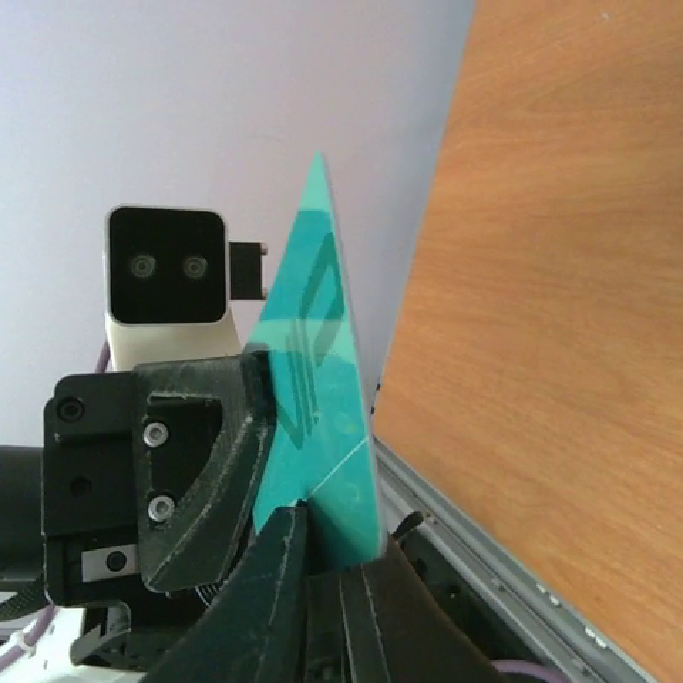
| the teal credit card at (322,454) position wrt fingertips | 0 mm to the left, 16 mm up, 1 mm forward. |
